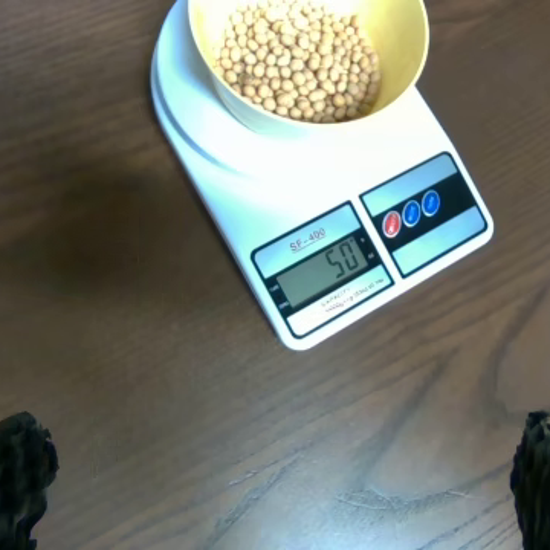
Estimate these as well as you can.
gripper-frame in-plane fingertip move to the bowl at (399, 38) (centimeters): 5.9 right, 7.0 up
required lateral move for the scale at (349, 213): right
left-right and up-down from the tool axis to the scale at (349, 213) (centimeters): 3.4 right, 2.2 down
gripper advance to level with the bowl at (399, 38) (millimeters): 225
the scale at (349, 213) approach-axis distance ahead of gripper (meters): 0.202
